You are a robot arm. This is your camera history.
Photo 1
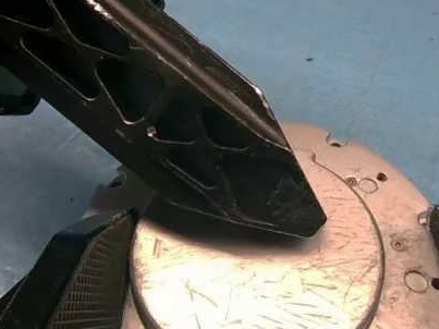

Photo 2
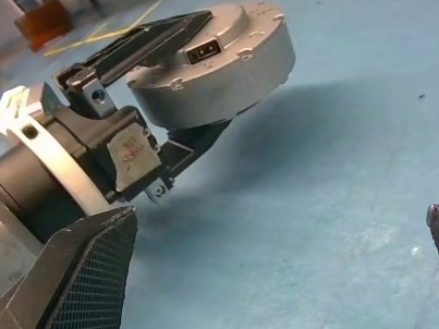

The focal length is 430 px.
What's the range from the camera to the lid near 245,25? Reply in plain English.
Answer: Roughly 219 millimeters from the viewpoint.
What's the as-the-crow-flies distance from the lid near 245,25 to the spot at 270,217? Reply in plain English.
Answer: Roughly 102 millimeters.
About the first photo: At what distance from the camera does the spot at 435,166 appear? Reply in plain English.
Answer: 169 millimeters or so.
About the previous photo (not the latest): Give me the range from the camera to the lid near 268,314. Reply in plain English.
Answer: Depth: 82 millimeters.
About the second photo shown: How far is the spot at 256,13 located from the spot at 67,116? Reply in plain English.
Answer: Best guess: 113 millimeters.
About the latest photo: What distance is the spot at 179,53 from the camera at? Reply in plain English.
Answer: 207 millimeters from the camera.
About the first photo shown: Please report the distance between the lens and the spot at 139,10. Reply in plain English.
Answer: 79 millimeters or so.
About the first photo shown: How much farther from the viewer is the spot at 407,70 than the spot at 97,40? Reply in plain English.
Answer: Depth difference is 127 millimeters.
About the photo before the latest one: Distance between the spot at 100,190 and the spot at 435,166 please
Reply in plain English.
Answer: Close to 131 millimeters.
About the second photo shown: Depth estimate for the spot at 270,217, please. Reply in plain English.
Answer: Depth: 234 millimeters.
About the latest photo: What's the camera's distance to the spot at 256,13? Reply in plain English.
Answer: I'd estimate 232 millimeters.
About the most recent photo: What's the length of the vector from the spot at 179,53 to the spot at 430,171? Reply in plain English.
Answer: I get 136 millimeters.
